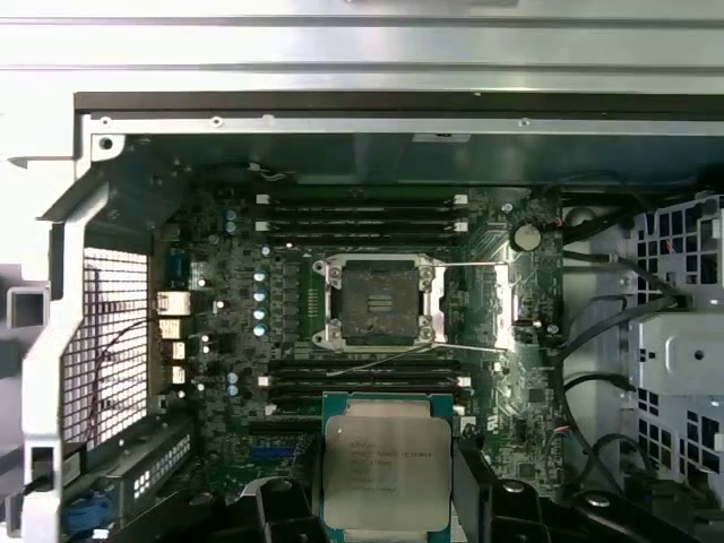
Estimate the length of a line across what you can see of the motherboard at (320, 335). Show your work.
Actual size ≈ 29.7 cm
Opposite edges: (161, 335), (557, 337)
Size in the image = √((557 − 161)² + (337 − 335)²) = 396 px
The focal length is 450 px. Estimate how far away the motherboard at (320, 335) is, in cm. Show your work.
Depth = focal length × actual size ÷ size in the image = 450 × 29.7 ÷ 396 = 33.8 cm
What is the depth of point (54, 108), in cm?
19.7
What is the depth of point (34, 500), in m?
0.196
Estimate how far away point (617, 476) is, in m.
0.361
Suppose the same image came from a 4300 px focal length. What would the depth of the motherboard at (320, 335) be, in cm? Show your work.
Depth = focal length × actual size ÷ size in the image = 4300 × 29.7 ÷ 396 = 322.5 cm
